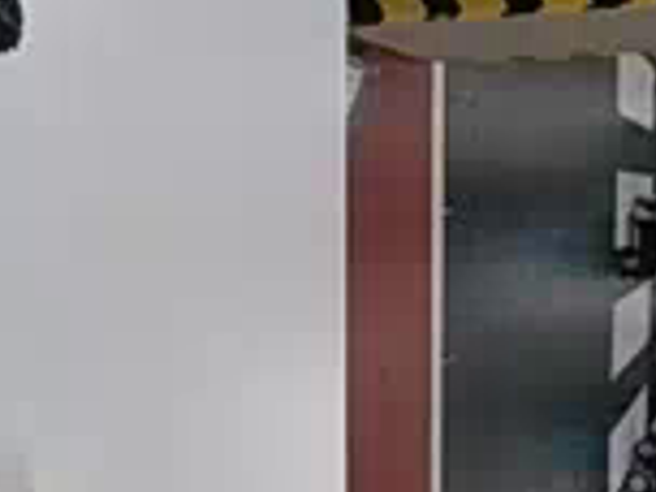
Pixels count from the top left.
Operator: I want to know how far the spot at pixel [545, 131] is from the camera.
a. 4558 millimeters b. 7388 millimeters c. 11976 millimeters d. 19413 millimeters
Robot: a
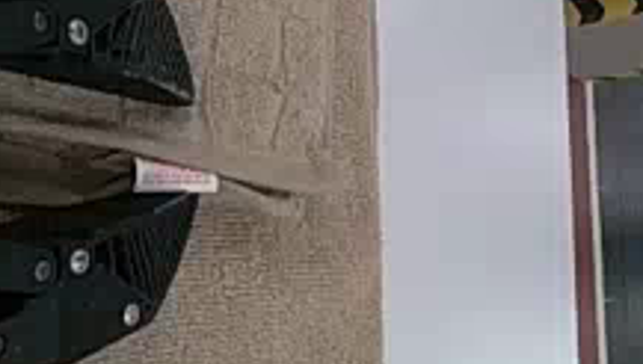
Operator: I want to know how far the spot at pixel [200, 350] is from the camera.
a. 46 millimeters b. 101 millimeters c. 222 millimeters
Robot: c
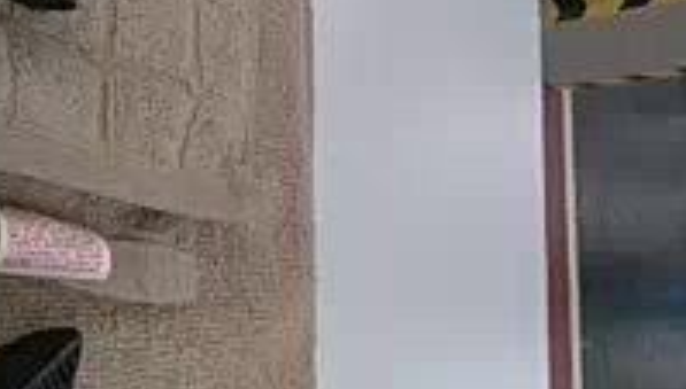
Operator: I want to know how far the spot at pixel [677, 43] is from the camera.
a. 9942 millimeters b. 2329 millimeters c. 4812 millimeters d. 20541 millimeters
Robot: b
